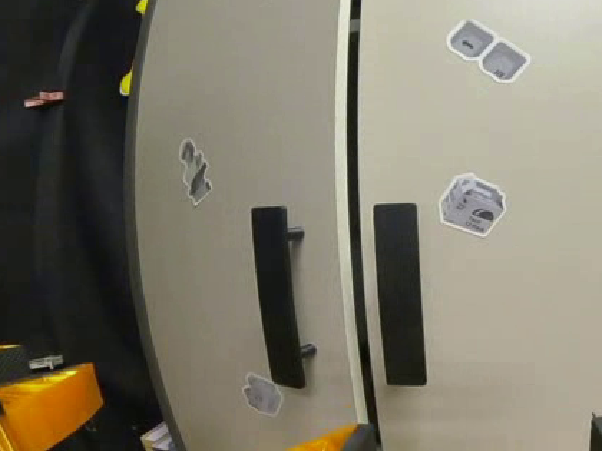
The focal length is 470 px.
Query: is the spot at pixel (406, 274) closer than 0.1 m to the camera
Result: no
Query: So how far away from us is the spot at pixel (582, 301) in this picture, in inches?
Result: around 11.1 in
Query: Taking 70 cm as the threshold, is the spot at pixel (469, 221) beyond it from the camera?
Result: no
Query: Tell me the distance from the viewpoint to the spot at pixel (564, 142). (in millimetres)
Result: around 281 mm
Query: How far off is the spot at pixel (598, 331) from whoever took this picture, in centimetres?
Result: around 27.9 cm
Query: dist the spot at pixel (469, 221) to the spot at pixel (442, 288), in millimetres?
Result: around 60 mm
